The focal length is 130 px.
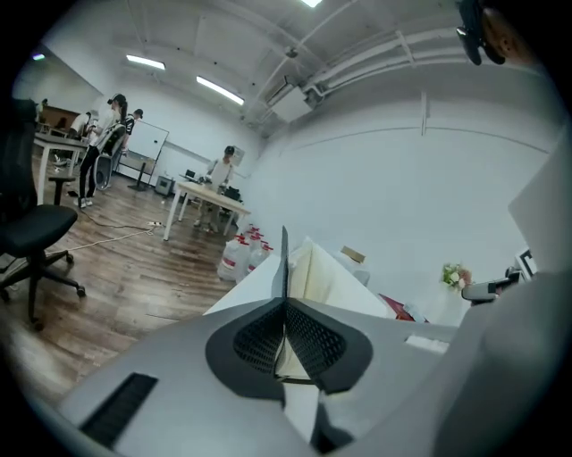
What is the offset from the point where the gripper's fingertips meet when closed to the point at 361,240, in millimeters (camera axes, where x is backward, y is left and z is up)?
(-873, -593, -34)

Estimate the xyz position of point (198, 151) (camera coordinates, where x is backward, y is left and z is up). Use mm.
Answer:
(-3415, 2655, 2419)

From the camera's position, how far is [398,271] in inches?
27.81

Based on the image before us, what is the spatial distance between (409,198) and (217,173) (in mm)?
2822

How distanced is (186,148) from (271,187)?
3.21 metres

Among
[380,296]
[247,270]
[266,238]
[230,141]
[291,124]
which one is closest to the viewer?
[380,296]

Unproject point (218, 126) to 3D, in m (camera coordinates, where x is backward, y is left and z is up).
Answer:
(-3.381, 2.085, 3.247)

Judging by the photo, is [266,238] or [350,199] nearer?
[350,199]

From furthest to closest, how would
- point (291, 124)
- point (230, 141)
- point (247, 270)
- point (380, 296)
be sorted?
point (230, 141) > point (291, 124) > point (247, 270) > point (380, 296)

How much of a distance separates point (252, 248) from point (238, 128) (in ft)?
13.90

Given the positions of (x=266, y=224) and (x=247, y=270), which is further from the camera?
(x=266, y=224)

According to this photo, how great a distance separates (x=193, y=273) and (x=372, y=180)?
77.73 inches

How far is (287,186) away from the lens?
84.75 inches

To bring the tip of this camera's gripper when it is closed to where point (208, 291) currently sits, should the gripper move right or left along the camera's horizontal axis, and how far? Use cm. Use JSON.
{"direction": "left", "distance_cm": 74.4}

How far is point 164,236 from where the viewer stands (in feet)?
4.75

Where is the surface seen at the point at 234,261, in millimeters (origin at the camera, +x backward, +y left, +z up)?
(-1427, 559, -360)

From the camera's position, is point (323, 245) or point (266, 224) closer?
point (323, 245)

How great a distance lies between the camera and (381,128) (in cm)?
103.6

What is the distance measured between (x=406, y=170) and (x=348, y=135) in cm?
94.3

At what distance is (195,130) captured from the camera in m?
3.10

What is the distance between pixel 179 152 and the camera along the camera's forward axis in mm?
3142

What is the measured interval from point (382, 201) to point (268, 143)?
430.0 centimetres

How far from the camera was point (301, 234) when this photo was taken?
5.084ft

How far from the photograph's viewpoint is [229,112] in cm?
333.9

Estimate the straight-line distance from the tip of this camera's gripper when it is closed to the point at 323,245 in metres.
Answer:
1.20

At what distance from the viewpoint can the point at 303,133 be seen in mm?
2325

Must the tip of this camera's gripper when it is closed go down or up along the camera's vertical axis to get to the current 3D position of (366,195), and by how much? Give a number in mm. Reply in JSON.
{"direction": "up", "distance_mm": 352}
